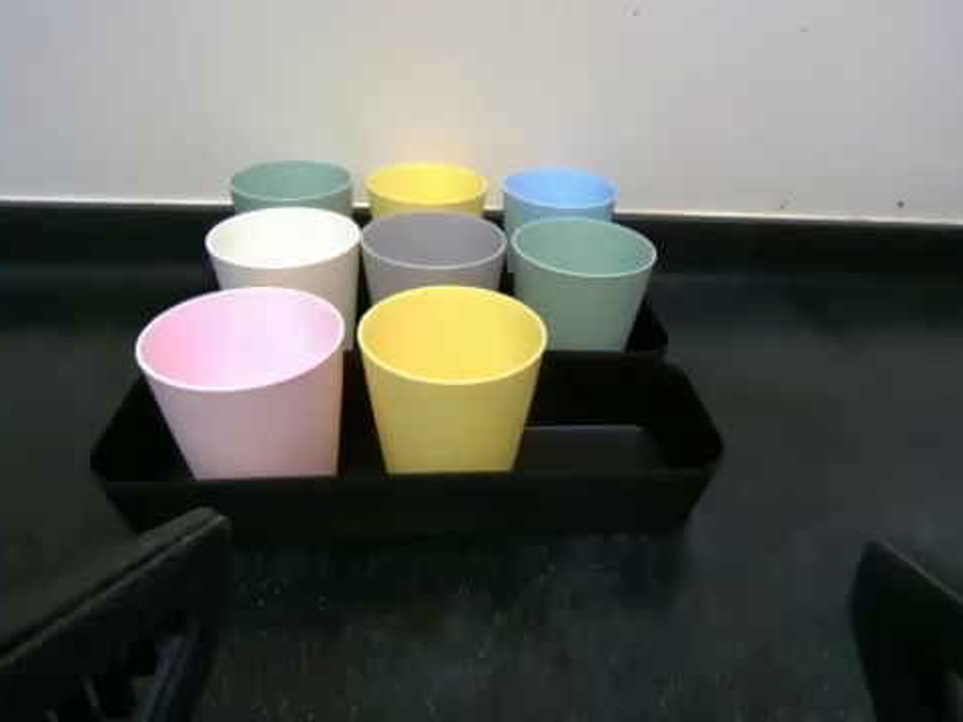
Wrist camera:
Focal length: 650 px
### Could you work out how far sideways the hand must move to line up with the tray at pixel (402,498)? (in millimetres) Answer in a sentence.
Measured sideways from the fingers, the position of the tray at pixel (402,498) is 52 mm left.

### how far ahead along the gripper direction is the tray at pixel (402,498)
(in millimetres) Answer in a sentence.
In the gripper's forward direction, the gap from the tips to the tray at pixel (402,498) measures 136 mm.

